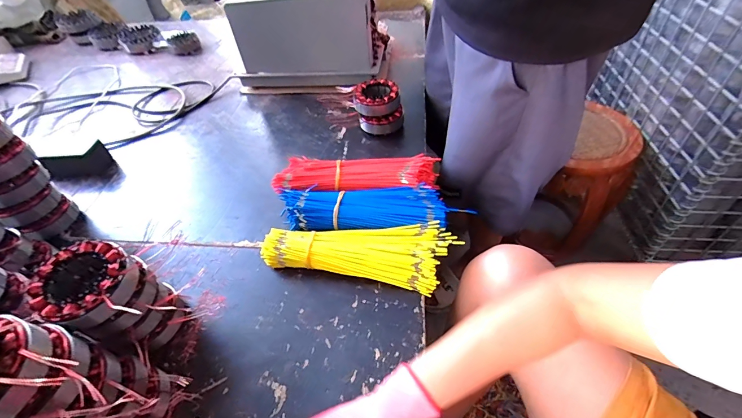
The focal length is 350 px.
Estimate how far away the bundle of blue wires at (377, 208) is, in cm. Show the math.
Opposite edges: (282, 214), (469, 209)
Actual size ~ 28.7 cm
Size in pixels = sqrt((469 - 282)**2 + (214 - 209)**2) = 187 px
Distance = focal length * actual size / size in pixels = 350 * 28.7 / 187 = 53.7 cm
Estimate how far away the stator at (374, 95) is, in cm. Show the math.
Opposite edges: (353, 97), (400, 97)
Actual size ~ 9.0 cm
Size in pixels = 400 - 353 = 47 px
Distance = focal length * actual size / size in pixels = 350 * 9.0 / 47 = 67.0 cm
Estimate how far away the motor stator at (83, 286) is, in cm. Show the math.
Opposite edges: (26, 293), (132, 293)
Actual size ~ 10.7 cm
Size in pixels = 132 - 26 = 106 px
Distance = focal length * actual size / size in pixels = 350 * 10.7 / 106 = 35.3 cm
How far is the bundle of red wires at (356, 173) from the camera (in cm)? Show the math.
Opposite edges: (272, 177), (438, 173)
Actual size ~ 28.1 cm
Size in pixels = sqrt((438 - 272)**2 + (177 - 173)**2) = 166 px
Distance = focal length * actual size / size in pixels = 350 * 28.1 / 166 = 59.2 cm
